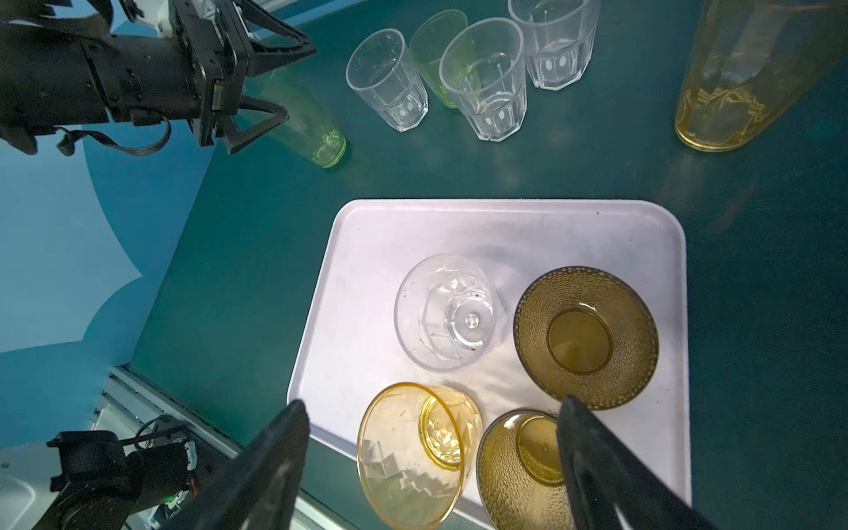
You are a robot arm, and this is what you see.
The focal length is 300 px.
claw alignment to the tall amber tumbler:
199mm right and 111mm up.
approach-axis distance from fingertips to the tall amber tumbler:
143mm.
